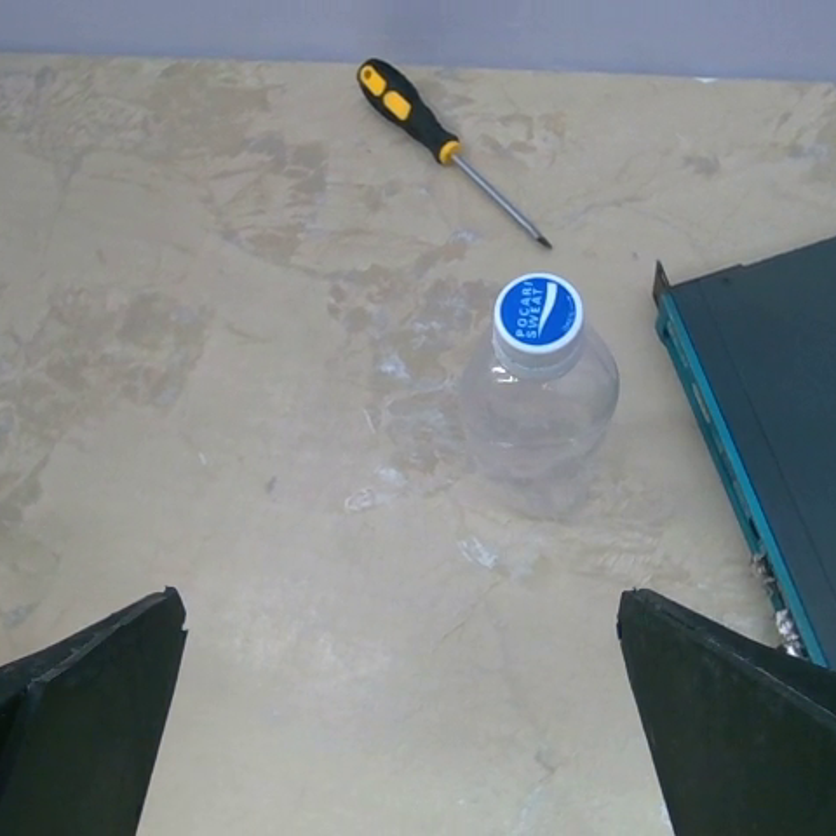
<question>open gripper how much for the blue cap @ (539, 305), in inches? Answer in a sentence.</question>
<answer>The span of the blue cap @ (539, 305) from edge to edge is 1.1in.</answer>
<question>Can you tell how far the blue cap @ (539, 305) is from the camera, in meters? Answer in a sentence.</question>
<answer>From the viewpoint of this photo, the blue cap @ (539, 305) is 0.248m away.</answer>
